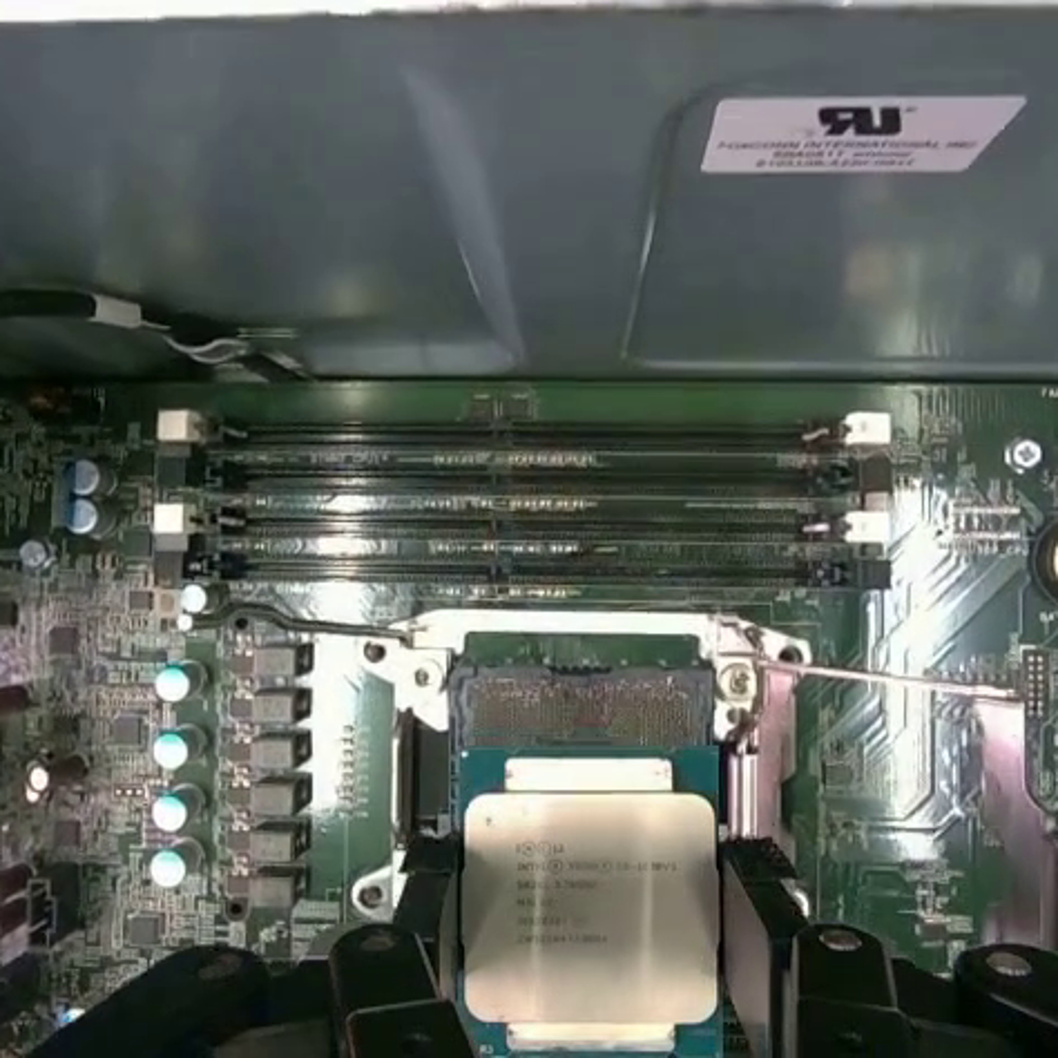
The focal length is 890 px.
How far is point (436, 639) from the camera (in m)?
0.20
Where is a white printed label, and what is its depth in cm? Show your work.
Location: (760, 132)
Edges: (710, 135), (996, 135)
Size in pixels = 996 - 710 = 286 px
Real size ≈ 3.1 cm
Depth = focal length · real size / size in pixels = 890 · 3.1 / 286 = 9.6 cm
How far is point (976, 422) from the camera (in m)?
0.20
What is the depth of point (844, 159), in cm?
10.0
